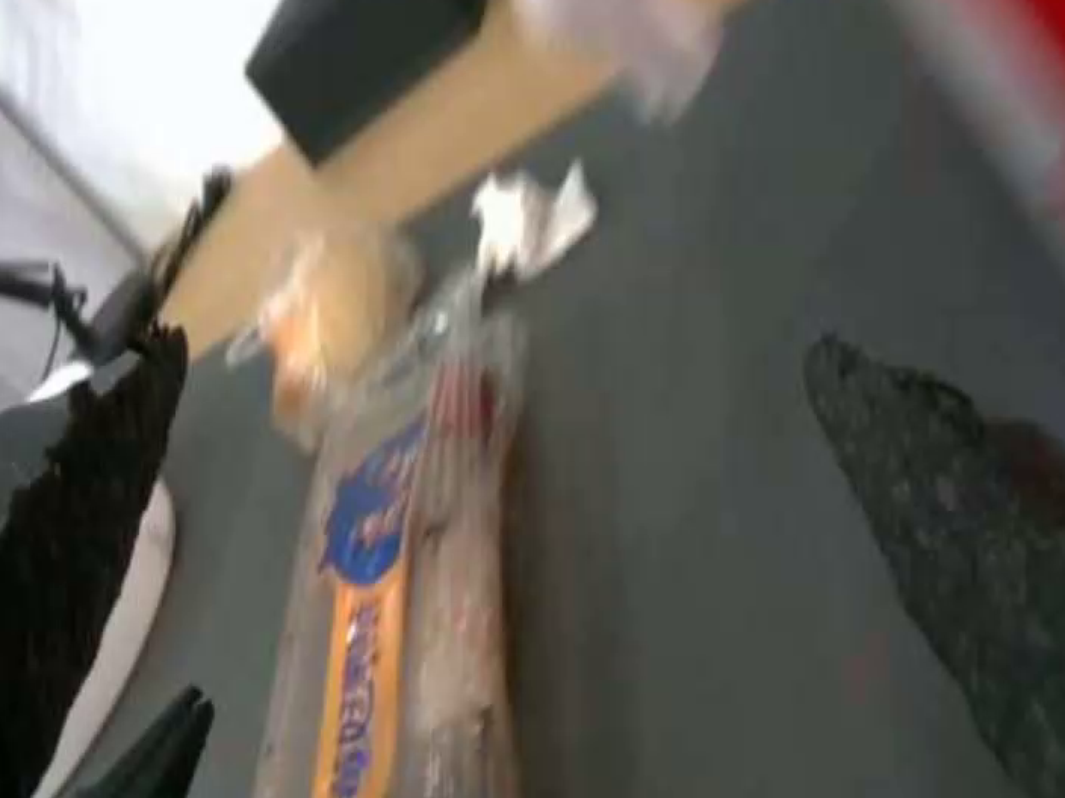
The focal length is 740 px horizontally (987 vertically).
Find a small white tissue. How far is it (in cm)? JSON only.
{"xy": [533, 227], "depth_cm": 37.1}
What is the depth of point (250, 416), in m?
0.520
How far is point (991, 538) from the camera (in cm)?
8.4
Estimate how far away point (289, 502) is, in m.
0.428
